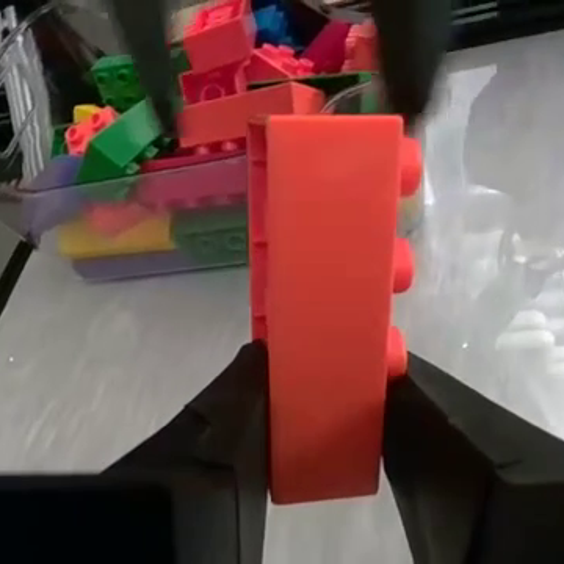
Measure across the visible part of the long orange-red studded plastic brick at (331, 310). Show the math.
Actual size ≈ 6.7 cm
Endpoints: (331, 115), (331, 498)
Apparent size = 498 - 115 = 383 px
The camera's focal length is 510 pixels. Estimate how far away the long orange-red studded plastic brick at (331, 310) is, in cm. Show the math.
Distance = focal length × actual size / apparent size = 510 × 6.7 / 383 = 8.9 cm
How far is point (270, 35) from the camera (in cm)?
30.8
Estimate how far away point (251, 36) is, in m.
0.269
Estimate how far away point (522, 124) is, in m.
0.295
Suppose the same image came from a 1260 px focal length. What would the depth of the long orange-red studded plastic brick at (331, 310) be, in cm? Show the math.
Distance = focal length × actual size / apparent size = 1260 × 6.7 / 383 = 22.0 cm
